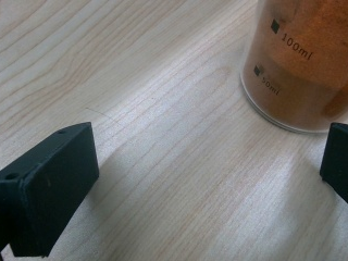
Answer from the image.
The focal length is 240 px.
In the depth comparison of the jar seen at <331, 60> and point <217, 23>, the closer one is the jar seen at <331, 60>.
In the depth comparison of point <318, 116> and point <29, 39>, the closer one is point <318, 116>.
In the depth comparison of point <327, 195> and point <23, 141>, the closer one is point <327, 195>.
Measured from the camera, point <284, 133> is 13.6 cm away.
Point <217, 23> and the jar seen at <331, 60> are 10.1 cm apart.
